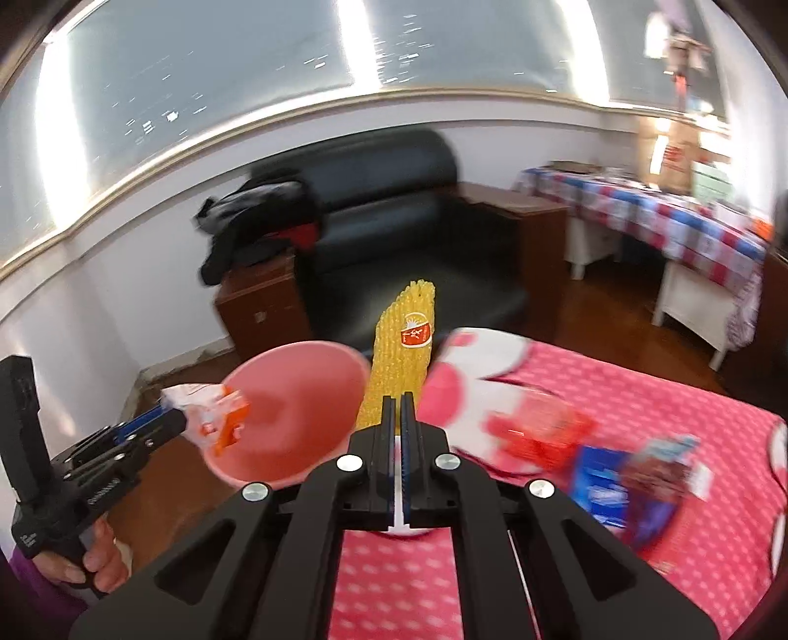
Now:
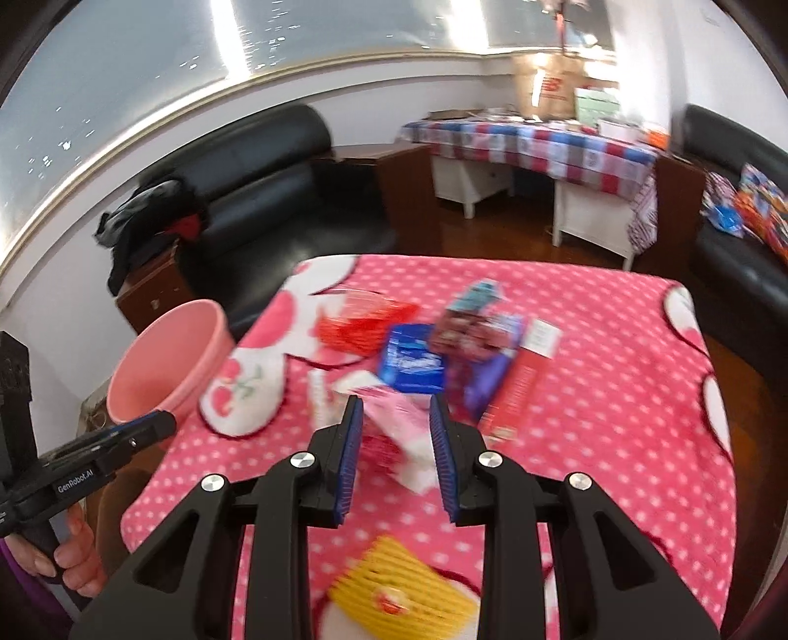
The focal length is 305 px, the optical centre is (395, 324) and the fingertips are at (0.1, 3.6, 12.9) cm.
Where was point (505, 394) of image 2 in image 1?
[672, 533]
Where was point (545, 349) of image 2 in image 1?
[700, 491]
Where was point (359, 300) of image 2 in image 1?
[540, 402]
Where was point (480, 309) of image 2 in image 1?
[681, 461]
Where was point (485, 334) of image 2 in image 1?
[682, 487]
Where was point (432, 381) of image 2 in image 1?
[618, 513]
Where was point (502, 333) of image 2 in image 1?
[690, 485]
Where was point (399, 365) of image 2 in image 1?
[593, 494]
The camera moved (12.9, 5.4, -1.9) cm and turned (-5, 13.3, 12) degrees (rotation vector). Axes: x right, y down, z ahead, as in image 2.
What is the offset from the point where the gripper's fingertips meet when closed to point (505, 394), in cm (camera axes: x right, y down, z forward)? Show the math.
Match in image 1: (672, 533)
Lens distortion: too large to triangulate
Estimated depth ~ 18.5 cm
Right of the camera ~ 7.2 cm
Down from the camera ~ 4.5 cm
From the fingertips = (right, down, depth) - fingertips = (7.2, 4.5, 18.5) - (0.1, 3.6, 12.9) = (7.1, 0.9, 5.6) cm
Is that point where the fingertips would close? no
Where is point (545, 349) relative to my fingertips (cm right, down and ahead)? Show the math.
Match in image 1: (700, 491)
Lens distortion: too large to triangulate
Estimated depth ~ 20.3 cm
Right of the camera ~ 11.0 cm
Down from the camera ~ 1.8 cm
From the fingertips = (right, down, depth) - fingertips = (11.0, 1.8, 20.3) - (0.1, 3.6, 12.9) = (10.9, -1.8, 7.4) cm
Is that point where the fingertips would close? no
